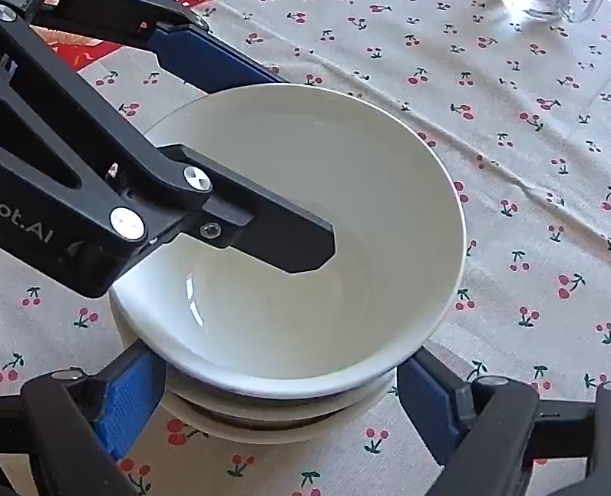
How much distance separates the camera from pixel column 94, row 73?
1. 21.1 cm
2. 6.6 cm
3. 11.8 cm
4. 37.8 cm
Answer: 4
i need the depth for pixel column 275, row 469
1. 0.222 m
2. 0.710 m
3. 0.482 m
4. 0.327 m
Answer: 1
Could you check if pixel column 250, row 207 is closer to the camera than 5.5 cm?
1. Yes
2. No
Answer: 2
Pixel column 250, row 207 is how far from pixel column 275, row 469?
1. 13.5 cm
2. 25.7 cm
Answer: 1
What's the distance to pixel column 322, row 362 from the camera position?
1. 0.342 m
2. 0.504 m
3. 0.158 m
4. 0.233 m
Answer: 3
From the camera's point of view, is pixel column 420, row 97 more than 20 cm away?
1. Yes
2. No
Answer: 1
